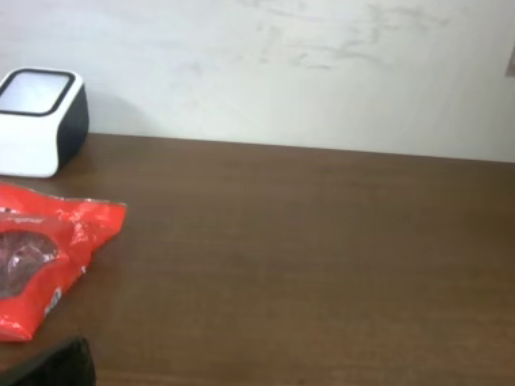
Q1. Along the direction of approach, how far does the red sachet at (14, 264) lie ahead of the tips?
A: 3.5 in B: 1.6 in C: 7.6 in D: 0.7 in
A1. C

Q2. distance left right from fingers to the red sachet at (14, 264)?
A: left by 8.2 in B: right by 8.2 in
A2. A

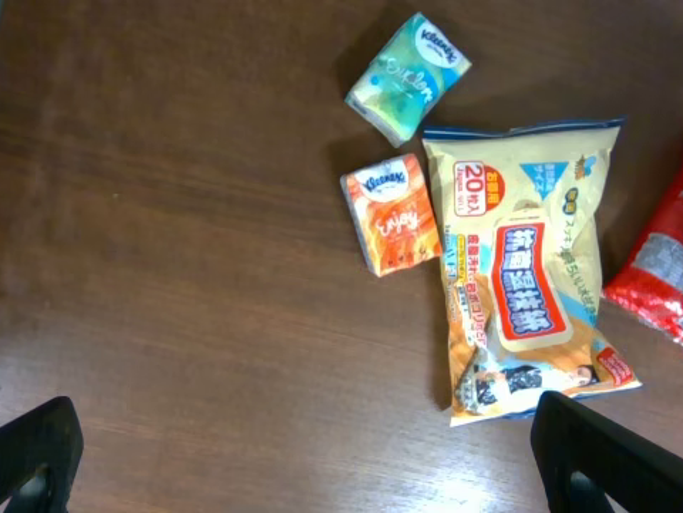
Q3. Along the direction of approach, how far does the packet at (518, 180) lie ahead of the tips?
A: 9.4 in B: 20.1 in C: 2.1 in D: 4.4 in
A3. A

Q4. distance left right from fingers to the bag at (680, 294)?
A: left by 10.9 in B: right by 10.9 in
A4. B

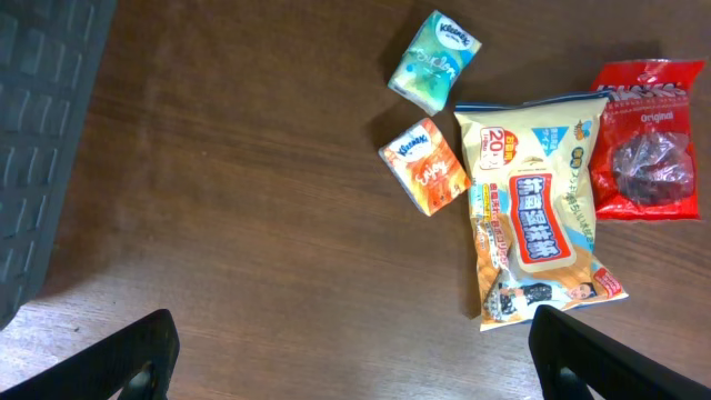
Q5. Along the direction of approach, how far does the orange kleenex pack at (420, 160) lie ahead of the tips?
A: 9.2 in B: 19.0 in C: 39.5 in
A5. A

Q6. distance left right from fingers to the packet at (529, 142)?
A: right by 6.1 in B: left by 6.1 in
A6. A

